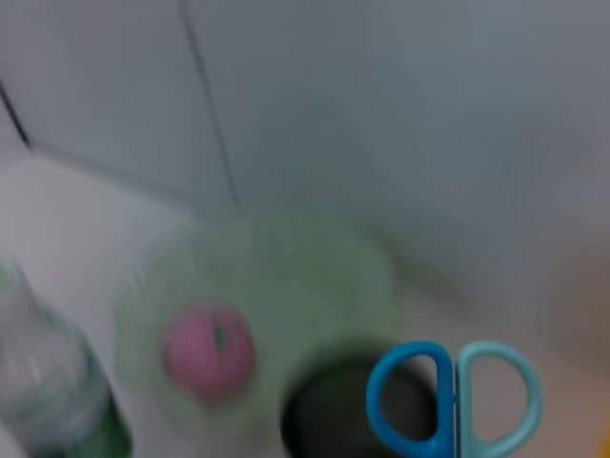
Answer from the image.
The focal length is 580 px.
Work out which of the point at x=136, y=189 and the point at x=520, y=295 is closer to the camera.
The closer one is the point at x=520, y=295.

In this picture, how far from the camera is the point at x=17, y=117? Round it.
The depth is 79 cm.

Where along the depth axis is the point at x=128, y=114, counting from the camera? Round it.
It's roughly 62 cm from the lens.

